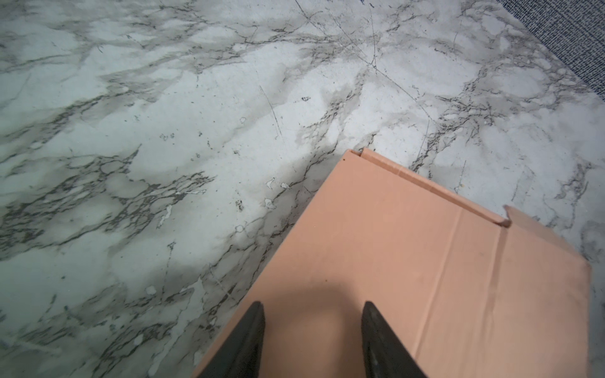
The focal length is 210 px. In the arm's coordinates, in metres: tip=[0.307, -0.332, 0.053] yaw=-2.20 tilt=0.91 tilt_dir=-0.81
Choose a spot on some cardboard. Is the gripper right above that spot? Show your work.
Cardboard: pixel (475, 284)
Where the gripper would land: (307, 311)
Offset right in the image ≈ 0.092 m
Offset up in the image ≈ 0.011 m
Image right, in the arm's axes = (cos(yaw), sin(yaw)) = (cos(-2.20), sin(-2.20)) = (-0.589, -0.808)
Image up, in the arm's axes = (-sin(yaw), cos(yaw)) = (0.808, -0.589)
Move = offset right × image right + offset up × image up = 0.092 × (-0.589, -0.808) + 0.011 × (0.808, -0.589) = (-0.045, -0.081) m
Goal = tip + move = (0.307, -0.332) + (-0.045, -0.081) = (0.262, -0.413) m
Distance to move = √((-0.045)² + (-0.081)²) = 0.093 m
Lined up (within 0.02 m)? 0.093 ≥ 0.02, so no
